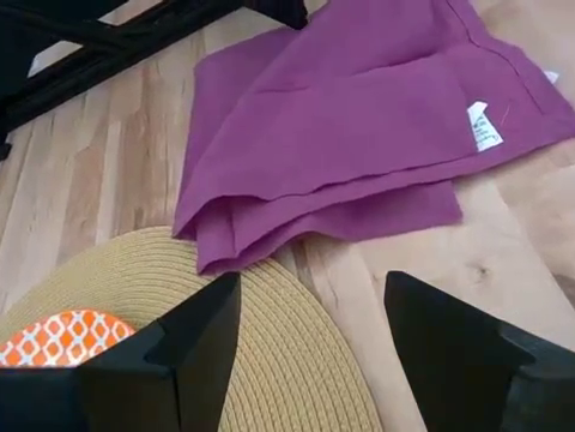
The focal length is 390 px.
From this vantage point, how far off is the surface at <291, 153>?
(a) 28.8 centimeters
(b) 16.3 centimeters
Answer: a
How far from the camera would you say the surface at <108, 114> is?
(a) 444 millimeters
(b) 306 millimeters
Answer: a
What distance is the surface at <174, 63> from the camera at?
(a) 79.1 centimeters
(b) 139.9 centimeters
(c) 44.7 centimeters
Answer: c
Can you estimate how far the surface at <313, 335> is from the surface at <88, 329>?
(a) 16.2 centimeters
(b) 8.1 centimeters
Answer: a
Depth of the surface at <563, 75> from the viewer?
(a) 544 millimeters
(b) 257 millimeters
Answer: b
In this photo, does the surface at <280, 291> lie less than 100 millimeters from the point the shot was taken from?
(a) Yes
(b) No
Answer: b
